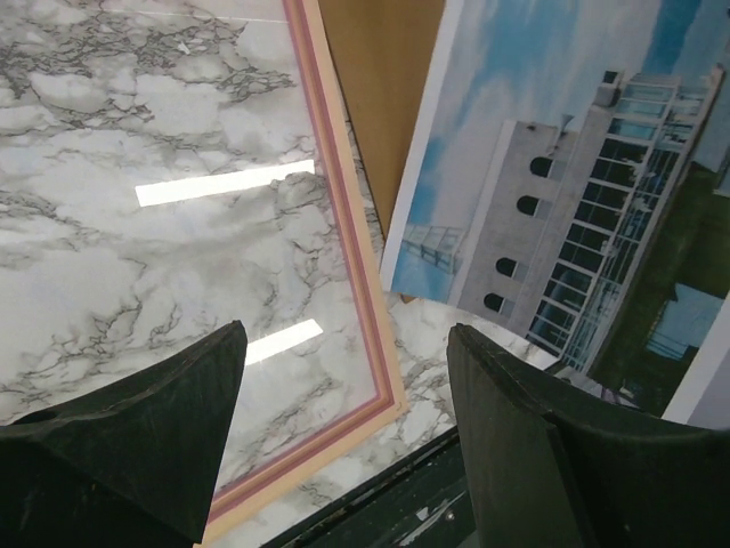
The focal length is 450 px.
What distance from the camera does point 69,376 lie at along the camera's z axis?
0.938ft

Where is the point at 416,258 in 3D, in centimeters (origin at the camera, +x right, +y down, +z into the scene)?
(4.9, -2.1, 44.8)

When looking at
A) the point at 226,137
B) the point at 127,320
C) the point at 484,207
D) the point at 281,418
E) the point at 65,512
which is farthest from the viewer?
the point at 484,207

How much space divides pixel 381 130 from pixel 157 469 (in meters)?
0.395

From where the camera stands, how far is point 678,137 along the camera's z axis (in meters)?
0.319

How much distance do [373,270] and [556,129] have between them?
0.199 metres

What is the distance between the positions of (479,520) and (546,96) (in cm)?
36.2

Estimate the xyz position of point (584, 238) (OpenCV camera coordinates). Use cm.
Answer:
(18.0, -3.5, 37.0)

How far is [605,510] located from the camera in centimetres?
6.0

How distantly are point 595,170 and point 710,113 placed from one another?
3.15 inches

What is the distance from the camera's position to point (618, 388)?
1.170 ft

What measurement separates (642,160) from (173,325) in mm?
372

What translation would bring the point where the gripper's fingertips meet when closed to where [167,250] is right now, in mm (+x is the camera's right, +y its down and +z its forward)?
(-138, -40, 171)

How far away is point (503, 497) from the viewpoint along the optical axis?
96 mm

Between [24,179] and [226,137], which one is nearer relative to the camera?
[24,179]

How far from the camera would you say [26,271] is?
271 millimetres

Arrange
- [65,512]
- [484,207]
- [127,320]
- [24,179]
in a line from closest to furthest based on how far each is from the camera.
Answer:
[65,512] → [24,179] → [127,320] → [484,207]

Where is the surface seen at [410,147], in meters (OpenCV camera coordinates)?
(0.043, -0.134, 0.456)

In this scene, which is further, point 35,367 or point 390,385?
point 390,385

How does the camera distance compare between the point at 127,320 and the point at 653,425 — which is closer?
the point at 653,425

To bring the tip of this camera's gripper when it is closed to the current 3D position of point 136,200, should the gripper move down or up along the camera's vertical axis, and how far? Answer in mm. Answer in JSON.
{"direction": "up", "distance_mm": 73}

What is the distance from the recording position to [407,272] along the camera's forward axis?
451mm

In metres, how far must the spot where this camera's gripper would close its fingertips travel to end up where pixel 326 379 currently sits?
0.271

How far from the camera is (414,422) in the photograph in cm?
48.2

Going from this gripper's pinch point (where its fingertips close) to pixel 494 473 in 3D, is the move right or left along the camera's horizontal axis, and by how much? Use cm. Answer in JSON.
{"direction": "right", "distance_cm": 3.5}

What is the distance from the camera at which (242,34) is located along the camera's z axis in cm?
34.7

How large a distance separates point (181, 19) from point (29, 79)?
11.0cm
